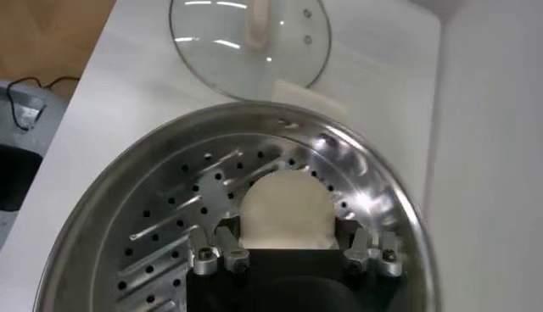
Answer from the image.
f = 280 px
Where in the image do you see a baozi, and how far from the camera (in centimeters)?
<284, 212>, 23 centimetres
